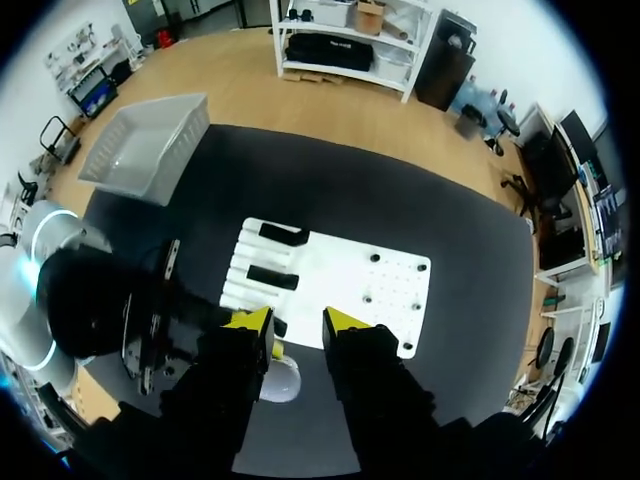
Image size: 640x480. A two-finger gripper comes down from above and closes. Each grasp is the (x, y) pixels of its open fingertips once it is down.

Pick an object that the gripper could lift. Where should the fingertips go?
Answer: [[281, 252], [288, 224]]

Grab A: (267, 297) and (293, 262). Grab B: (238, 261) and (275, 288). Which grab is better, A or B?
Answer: A

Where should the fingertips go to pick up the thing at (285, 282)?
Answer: [[271, 293], [277, 264]]

